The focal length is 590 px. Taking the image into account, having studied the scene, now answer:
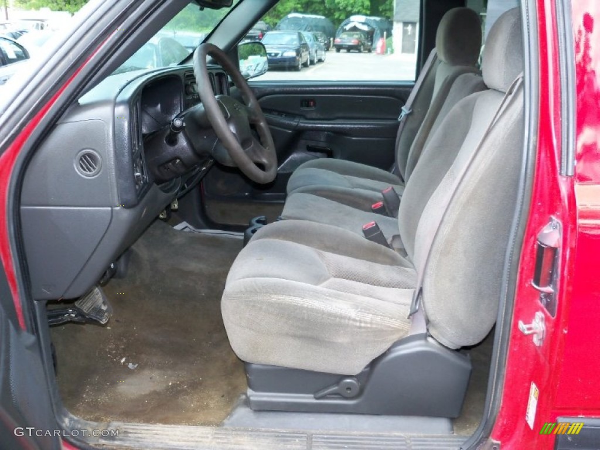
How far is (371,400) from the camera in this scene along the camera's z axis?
1548mm

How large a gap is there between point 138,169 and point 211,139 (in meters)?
0.35

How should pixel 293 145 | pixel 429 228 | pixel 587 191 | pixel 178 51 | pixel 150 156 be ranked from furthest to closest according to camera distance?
pixel 293 145
pixel 178 51
pixel 150 156
pixel 429 228
pixel 587 191

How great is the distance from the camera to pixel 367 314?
144 centimetres

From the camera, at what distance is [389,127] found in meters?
3.25

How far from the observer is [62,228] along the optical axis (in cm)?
148

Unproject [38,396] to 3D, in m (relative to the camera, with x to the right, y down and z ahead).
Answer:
(-0.61, 0.40, 1.38)

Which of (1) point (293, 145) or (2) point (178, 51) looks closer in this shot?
(2) point (178, 51)

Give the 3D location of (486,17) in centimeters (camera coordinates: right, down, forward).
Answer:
(78, -87, 249)

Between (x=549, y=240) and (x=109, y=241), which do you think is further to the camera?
(x=109, y=241)

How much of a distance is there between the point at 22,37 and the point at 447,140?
2.29 meters

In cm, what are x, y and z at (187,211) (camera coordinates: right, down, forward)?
(-57, -7, 300)

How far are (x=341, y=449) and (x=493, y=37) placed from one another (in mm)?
1061

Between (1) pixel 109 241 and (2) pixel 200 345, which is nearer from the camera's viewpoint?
(1) pixel 109 241

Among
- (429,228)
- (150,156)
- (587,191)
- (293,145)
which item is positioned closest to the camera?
(587,191)

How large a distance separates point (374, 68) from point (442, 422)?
2264 millimetres

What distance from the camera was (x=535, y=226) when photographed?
1168mm

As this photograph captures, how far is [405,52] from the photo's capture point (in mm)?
3230

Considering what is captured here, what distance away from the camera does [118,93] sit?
1602mm

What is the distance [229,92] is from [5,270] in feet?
5.00

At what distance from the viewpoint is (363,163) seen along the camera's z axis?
335 centimetres

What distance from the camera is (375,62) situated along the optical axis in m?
3.29

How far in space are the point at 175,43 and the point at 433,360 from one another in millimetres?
1864
